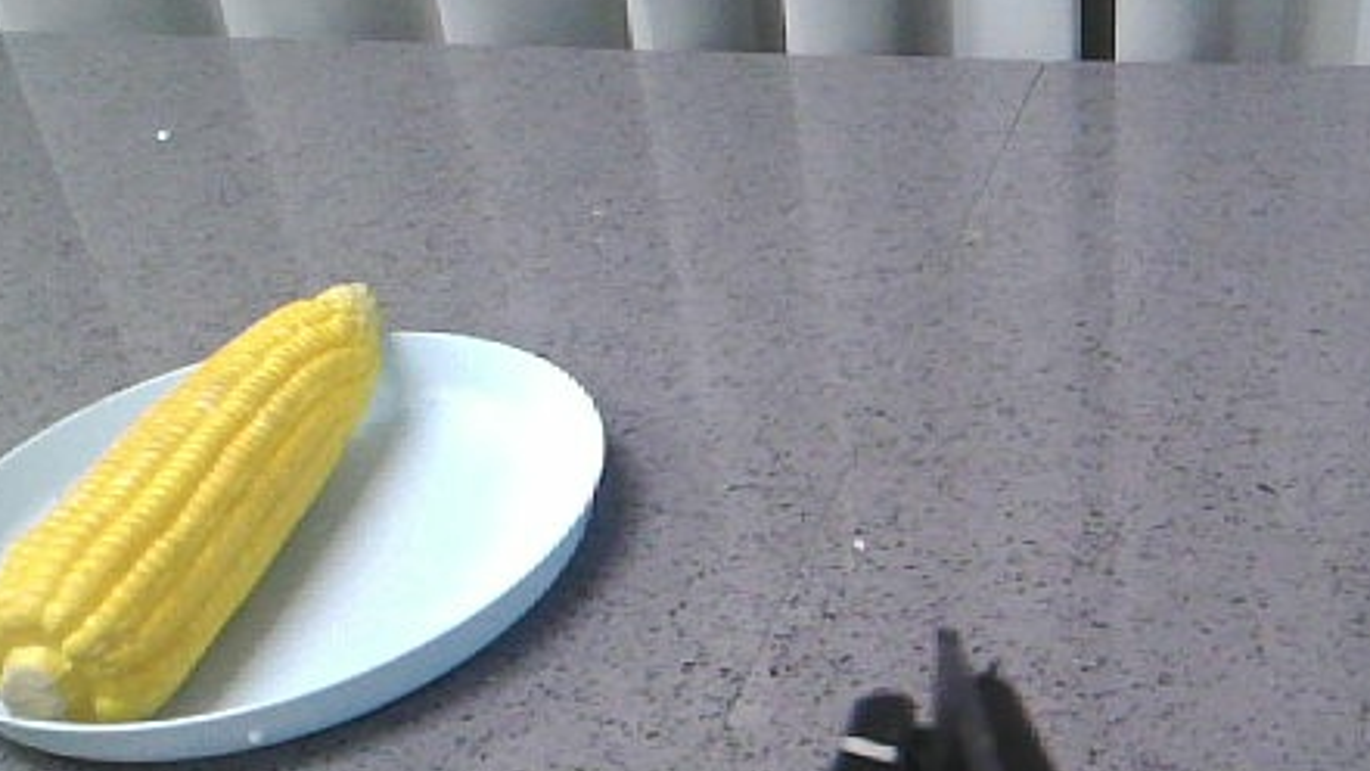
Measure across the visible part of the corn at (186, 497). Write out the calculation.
Actual size ≈ 5.0 cm
Endpoints: (124, 435), (262, 573)
Size in pixels = √((262 − 124)² + (573 − 435)²) = 195 px
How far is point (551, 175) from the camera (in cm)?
66.7
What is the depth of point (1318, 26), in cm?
74.7
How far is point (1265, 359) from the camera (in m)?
0.50
